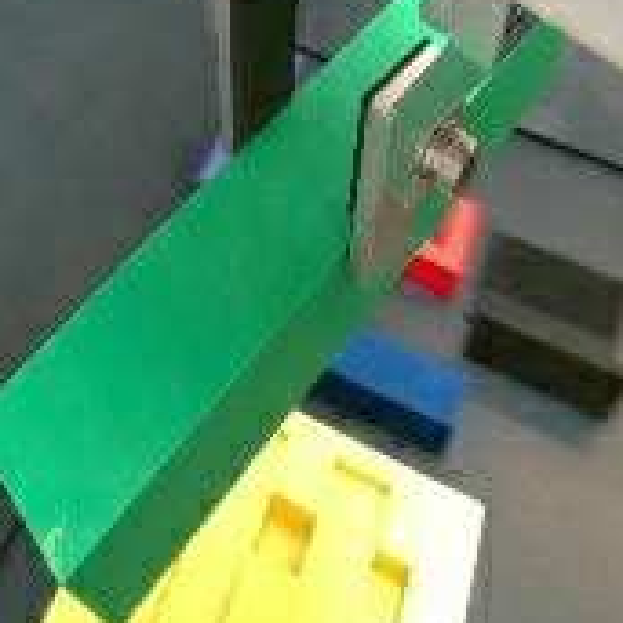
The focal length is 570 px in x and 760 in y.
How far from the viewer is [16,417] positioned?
4.92 inches

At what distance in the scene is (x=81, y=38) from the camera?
1.545 ft

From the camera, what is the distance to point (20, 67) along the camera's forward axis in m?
0.429

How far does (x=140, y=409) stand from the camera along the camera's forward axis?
12.9cm

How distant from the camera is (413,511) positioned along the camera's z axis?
1.224 feet

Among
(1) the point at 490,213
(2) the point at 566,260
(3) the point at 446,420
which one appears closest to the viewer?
(3) the point at 446,420

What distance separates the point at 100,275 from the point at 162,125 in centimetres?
13.0

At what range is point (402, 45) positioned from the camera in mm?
186

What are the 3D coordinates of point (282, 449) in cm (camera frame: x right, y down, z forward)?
(-2.0, 7.2, 39.5)

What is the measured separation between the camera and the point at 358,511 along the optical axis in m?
0.380

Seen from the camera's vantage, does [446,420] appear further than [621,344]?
No

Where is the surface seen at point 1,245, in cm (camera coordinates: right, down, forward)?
(-23.0, -3.6, 40.8)

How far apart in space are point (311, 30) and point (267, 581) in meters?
0.479

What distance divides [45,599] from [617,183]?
589mm

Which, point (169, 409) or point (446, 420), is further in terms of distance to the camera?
point (446, 420)

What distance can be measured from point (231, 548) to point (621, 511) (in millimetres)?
291

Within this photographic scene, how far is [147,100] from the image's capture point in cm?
51.8

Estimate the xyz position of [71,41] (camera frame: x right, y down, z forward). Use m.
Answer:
(-0.202, -0.170, 0.464)

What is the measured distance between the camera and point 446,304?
515mm

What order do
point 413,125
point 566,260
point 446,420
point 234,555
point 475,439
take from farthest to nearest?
point 566,260 → point 475,439 → point 446,420 → point 234,555 → point 413,125

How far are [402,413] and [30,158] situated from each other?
323 mm

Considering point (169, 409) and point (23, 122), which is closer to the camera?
point (169, 409)

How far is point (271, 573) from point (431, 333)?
22.5cm
